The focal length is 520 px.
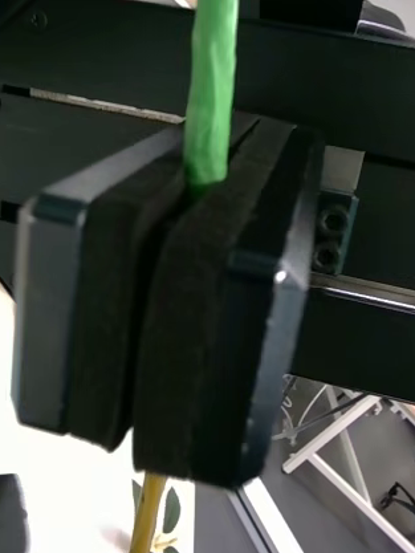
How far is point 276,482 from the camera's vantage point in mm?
2632

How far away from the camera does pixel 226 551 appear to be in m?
1.96

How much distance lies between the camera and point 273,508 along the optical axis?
223.3 cm

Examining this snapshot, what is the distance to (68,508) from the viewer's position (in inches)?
19.08

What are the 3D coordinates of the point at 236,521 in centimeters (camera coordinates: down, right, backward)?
(96.8, 11.8, -213.6)

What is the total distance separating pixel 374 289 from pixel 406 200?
0.077 ft

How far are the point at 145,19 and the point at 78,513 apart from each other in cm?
47.5

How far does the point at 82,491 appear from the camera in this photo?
512 mm

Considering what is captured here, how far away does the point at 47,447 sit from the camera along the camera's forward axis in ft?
1.69

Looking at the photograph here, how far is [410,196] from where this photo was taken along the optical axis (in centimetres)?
11.1

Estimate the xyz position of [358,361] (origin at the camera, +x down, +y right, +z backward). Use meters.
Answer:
(0.021, 0.037, -0.128)

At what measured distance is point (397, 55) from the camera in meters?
0.10

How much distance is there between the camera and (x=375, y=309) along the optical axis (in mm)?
122

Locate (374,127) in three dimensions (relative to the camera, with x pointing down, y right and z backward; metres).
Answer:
(-0.032, 0.036, -0.108)
